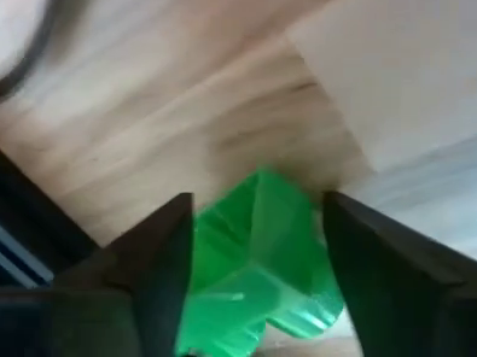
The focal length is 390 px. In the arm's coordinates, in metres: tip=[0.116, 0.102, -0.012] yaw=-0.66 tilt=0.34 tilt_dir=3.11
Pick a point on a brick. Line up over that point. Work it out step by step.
Brick: pixel (256, 261)
Where the gripper would land: (265, 211)
Offset right in the picture ≈ 0.003 m
Offset up in the picture ≈ 0.009 m, after correcting for the viewing angle (in raw pixels, the point is below the landing spot)
Picture right, in the arm's axes = (cos(yaw), sin(yaw)) = (cos(-0.66), sin(-0.66)) = (0.790, -0.613)
Picture up, in the arm's axes = (-sin(yaw), cos(yaw)) = (0.613, 0.790)
Move = offset right · picture right + offset up · picture up = 0.003 · (0.790, -0.613) + 0.009 · (0.613, 0.790) = (0.008, 0.005) m
New position = tip + move = (0.116, 0.102) + (0.008, 0.005) = (0.124, 0.107) m
Distance to move = √(0.008² + 0.005²) = 0.009 m
Lined up to begin with (within 0.02 m)? 0.009 < 0.02, so yes
